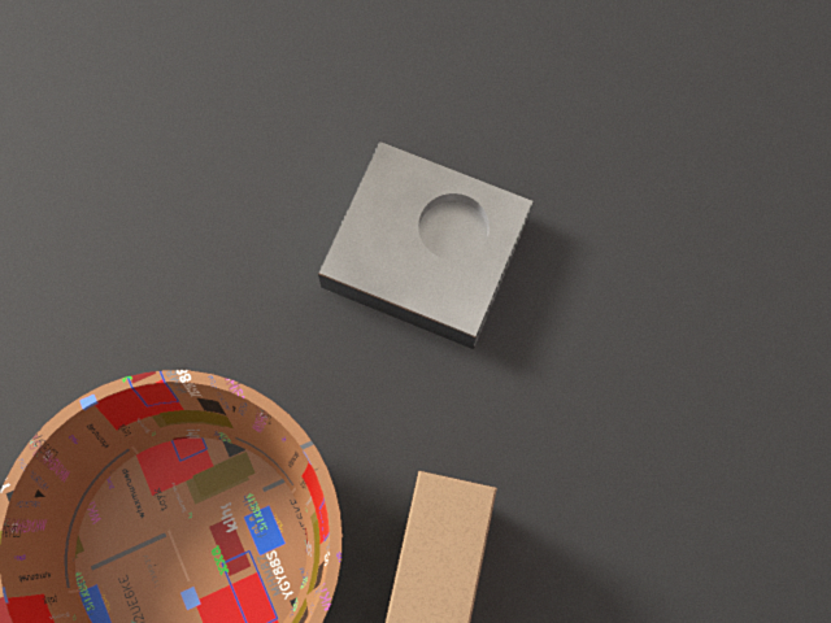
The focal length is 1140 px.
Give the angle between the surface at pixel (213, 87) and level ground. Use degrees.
0
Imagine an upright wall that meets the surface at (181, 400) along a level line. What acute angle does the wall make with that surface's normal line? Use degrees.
77
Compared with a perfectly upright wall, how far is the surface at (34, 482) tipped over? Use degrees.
10
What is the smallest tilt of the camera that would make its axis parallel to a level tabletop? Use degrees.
74
